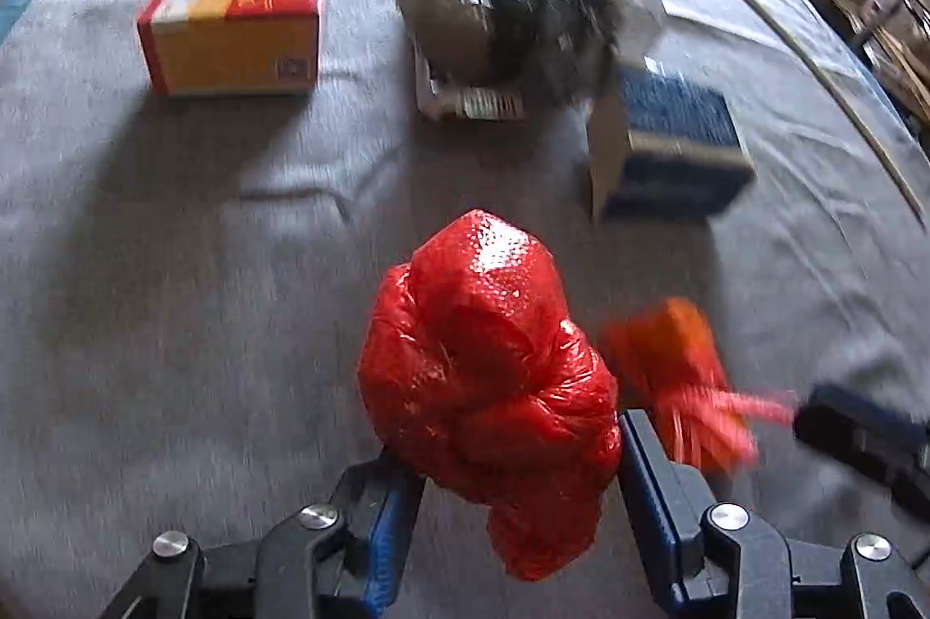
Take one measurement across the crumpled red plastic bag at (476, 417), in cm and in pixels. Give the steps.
Real span ≈ 4.4 cm
Edges: (411, 467), (585, 336)
Span in pixels = √((585 − 411)² + (467 − 336)²) = 218 px
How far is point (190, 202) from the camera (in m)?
0.167
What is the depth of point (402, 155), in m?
0.205
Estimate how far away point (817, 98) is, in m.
0.366
